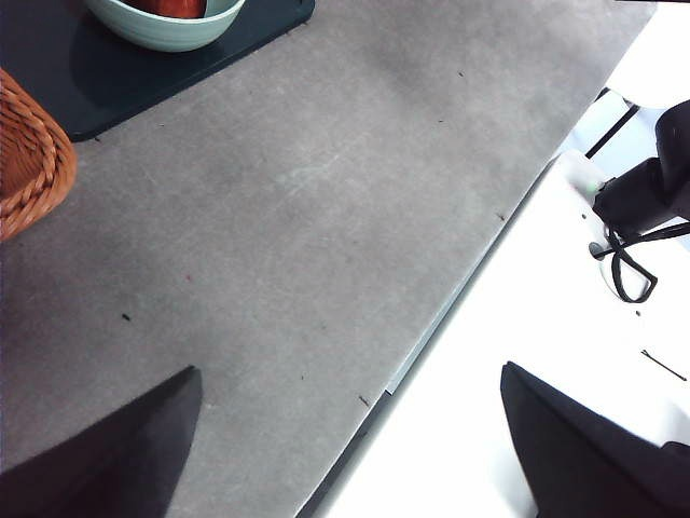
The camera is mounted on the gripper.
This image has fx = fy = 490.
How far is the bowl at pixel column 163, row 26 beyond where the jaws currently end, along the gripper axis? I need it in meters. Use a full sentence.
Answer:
The gripper's remaining advance to be level with the bowl at pixel column 163, row 26 is 0.237 meters.
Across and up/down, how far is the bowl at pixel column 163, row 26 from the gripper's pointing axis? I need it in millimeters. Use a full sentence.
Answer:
The sideways and vertical offset from the gripper's axis to the bowl at pixel column 163, row 26 is 121 millimeters left and 100 millimeters up.
